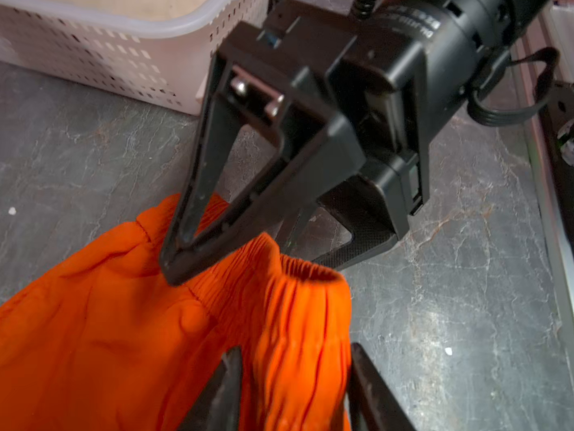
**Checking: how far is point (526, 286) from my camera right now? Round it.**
It's 20 cm away.

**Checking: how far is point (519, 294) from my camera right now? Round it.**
It's 20 cm away.

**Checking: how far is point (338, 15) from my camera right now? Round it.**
It's 9 cm away.

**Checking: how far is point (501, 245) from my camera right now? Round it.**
It's 22 cm away.

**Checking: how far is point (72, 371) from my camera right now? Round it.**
It's 16 cm away.

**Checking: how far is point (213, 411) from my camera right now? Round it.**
It's 7 cm away.

